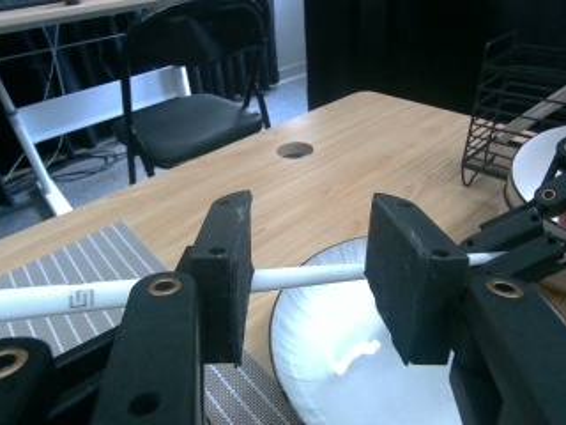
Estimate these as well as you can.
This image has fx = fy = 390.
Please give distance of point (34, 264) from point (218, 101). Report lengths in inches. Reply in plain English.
The distance separating point (34, 264) and point (218, 101) is roughly 39 in.
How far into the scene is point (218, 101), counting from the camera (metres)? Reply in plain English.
The camera sees point (218, 101) at a depth of 1.25 m.
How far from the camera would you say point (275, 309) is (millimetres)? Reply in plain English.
The z-distance from the camera to point (275, 309) is 247 mm.
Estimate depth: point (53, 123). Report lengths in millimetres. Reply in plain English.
The distance from the camera to point (53, 123) is 1598 mm.
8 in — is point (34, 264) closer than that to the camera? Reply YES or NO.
NO
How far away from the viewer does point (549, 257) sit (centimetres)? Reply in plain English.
Seen from the camera, point (549, 257) lies at a depth of 16 cm.
